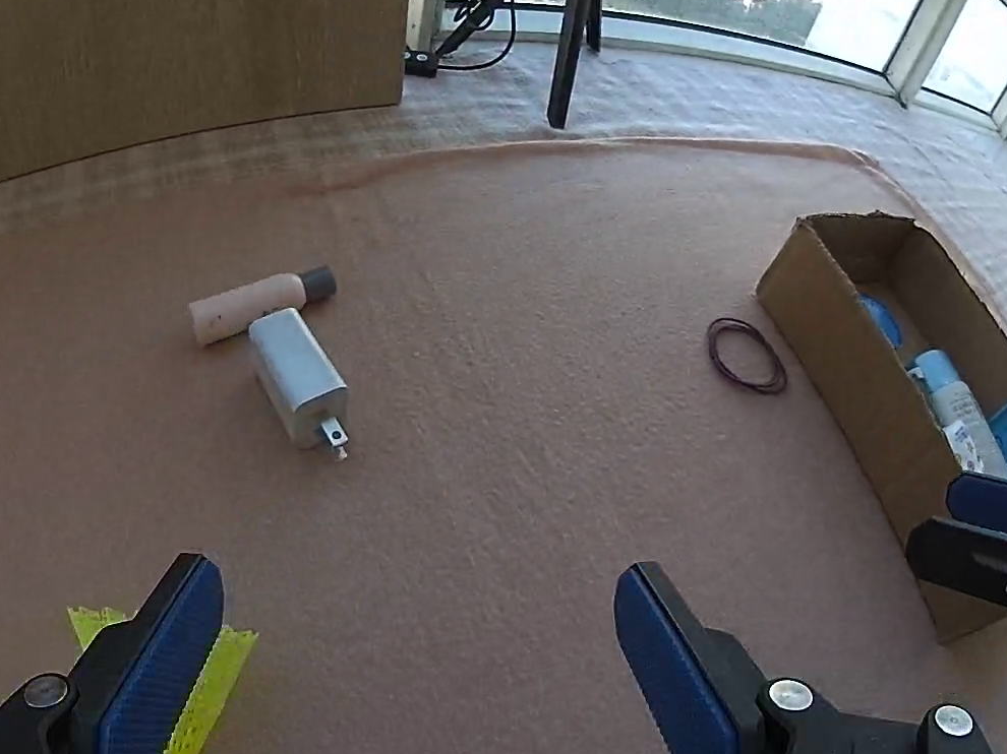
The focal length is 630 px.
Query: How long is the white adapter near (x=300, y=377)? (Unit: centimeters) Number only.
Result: 6.5
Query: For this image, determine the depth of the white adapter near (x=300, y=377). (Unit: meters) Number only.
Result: 0.235
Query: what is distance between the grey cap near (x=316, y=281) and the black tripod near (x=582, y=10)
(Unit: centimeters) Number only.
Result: 31.0
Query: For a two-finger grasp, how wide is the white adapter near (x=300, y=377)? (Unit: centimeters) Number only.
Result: 2.8
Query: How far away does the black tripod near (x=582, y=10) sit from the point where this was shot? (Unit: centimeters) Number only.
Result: 39.8
